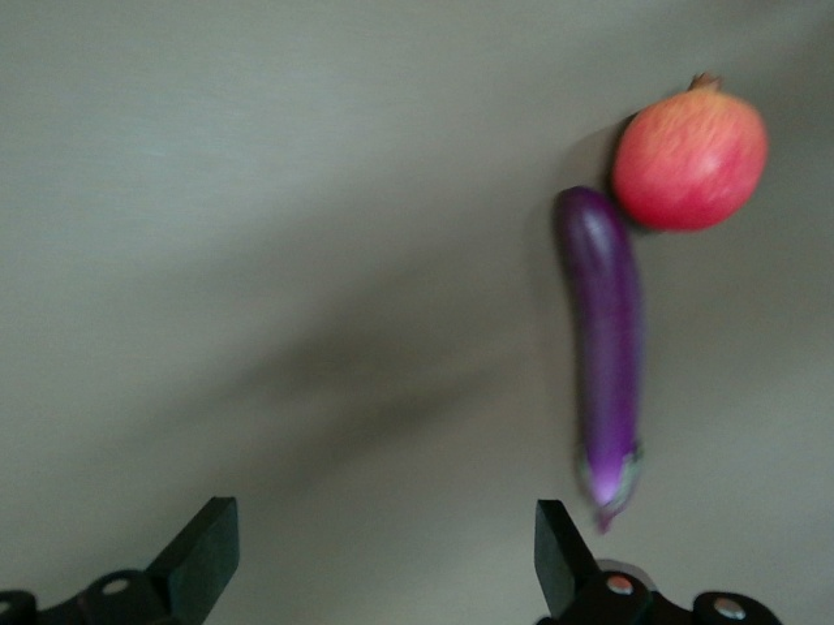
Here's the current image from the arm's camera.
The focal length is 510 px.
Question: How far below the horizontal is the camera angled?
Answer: 72°

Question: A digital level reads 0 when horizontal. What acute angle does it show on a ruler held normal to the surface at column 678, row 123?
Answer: 39°

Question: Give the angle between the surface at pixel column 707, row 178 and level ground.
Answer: 21°

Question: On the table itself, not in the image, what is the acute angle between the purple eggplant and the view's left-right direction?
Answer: 79°

